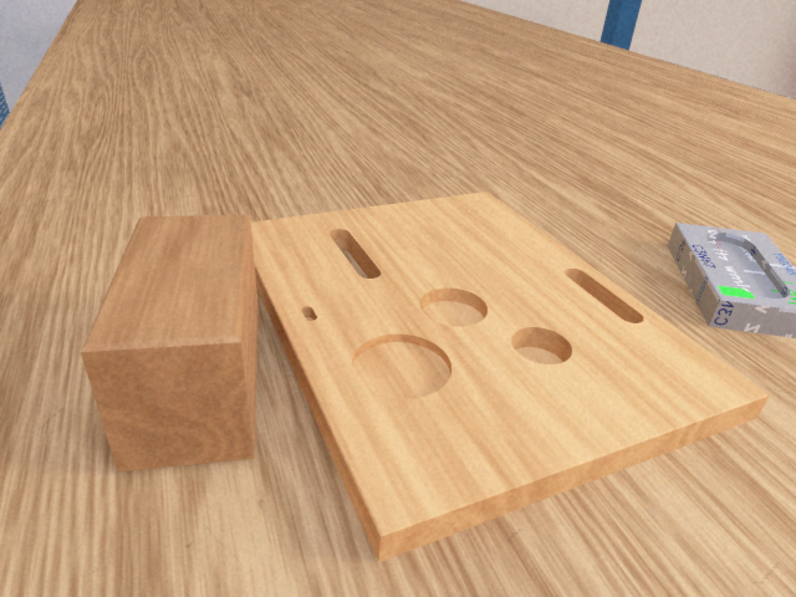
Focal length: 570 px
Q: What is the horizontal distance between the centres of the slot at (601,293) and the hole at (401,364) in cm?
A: 10.8
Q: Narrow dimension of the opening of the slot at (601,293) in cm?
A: 1.1
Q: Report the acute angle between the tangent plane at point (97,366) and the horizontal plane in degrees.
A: 90
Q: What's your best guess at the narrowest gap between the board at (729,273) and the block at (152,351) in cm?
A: 20.4
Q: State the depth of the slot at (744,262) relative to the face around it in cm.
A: 0.5
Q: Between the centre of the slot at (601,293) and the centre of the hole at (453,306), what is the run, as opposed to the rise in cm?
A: 7.1
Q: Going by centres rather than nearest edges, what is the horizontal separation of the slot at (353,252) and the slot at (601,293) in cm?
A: 11.8
